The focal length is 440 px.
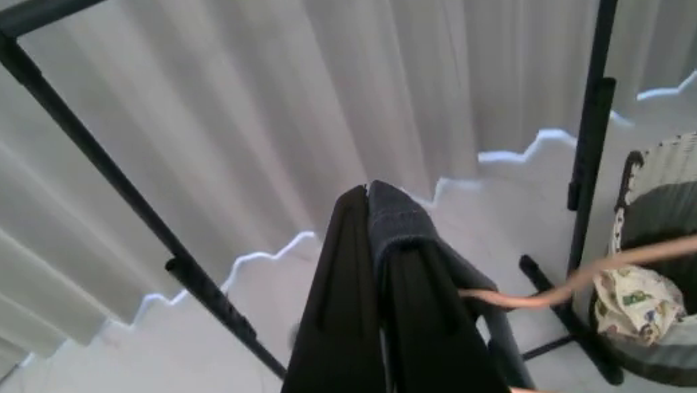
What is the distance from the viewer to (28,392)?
1464 millimetres

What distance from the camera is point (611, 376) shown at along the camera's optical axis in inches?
41.28

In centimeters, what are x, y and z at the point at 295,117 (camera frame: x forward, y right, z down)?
(129.1, -15.6, -23.2)

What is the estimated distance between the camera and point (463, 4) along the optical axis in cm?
119.3

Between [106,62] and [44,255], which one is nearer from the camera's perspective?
[106,62]

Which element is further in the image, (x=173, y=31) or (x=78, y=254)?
(x=78, y=254)

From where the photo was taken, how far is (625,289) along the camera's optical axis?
0.717 m

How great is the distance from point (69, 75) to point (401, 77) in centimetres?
85.2

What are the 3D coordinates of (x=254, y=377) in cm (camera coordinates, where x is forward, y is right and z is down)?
(130.9, -29.1, 56.0)

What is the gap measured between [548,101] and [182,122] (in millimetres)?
1214

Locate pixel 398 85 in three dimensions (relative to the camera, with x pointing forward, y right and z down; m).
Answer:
(1.285, 0.146, -0.322)

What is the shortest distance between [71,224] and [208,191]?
422 millimetres

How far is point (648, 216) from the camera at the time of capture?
1.070 m

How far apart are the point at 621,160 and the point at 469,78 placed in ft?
2.104

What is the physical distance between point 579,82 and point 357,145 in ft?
2.542

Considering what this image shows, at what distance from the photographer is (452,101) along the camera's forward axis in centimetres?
137.7

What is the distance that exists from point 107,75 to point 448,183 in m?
1.152

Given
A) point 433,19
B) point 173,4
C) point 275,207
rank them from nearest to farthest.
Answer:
point 173,4 < point 433,19 < point 275,207

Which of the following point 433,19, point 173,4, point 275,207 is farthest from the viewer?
point 275,207

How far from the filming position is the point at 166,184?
4.227 feet

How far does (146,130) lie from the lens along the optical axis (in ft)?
3.815

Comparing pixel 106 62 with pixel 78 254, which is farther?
pixel 78 254

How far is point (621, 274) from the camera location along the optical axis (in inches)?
28.58
